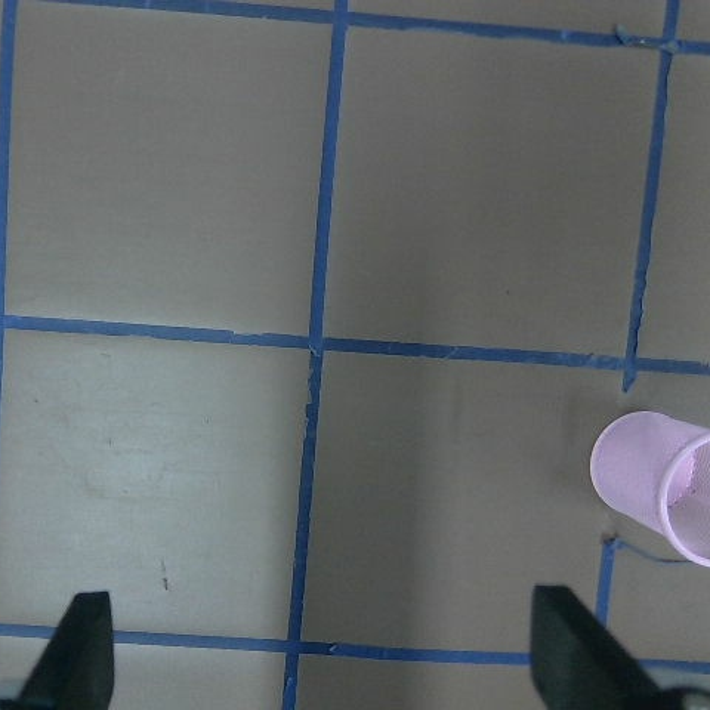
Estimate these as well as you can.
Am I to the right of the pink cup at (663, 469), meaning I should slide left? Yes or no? no
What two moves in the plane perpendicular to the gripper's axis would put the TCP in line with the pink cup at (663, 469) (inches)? right by 9.4 inches; down by 1.7 inches
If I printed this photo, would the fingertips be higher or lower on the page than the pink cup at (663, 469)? lower
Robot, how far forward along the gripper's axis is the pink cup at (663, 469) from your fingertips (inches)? about 10.7 inches
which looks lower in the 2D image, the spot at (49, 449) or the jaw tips the jaw tips
